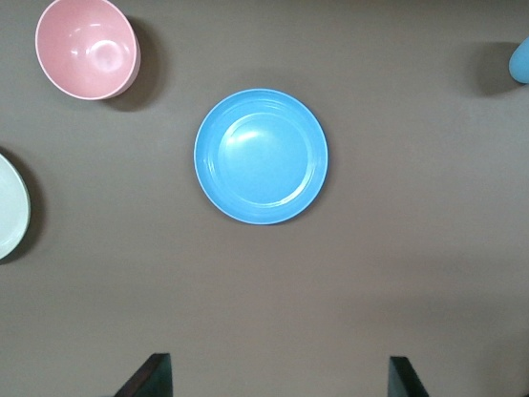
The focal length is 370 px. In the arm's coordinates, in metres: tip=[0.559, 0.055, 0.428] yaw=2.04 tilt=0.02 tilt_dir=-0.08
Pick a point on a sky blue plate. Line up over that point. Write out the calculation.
Sky blue plate: at (261, 156)
Spot straight below the gripper: (301, 231)
Error right in the image: about -0.061 m
Error up in the image: about 0.117 m
Image right, in the arm's axes = (cos(yaw), sin(yaw)) = (cos(2.04), sin(2.04)) = (-0.452, 0.892)
Image up, in the arm's axes = (-sin(yaw), cos(yaw)) = (-0.892, -0.452)
Move = error right * image right + error up * image up = -0.061 * (-0.452, 0.892) + 0.117 * (-0.892, -0.452) = (-0.077, -0.107) m
New position = tip + move = (0.559, 0.055) + (-0.077, -0.107) = (0.482, -0.052) m
Length of the move = sqrt((-0.077)^2 + (-0.107)^2) = 0.132 m
Lined up already (within 0.02 m)? 0.132 >= 0.02, so no
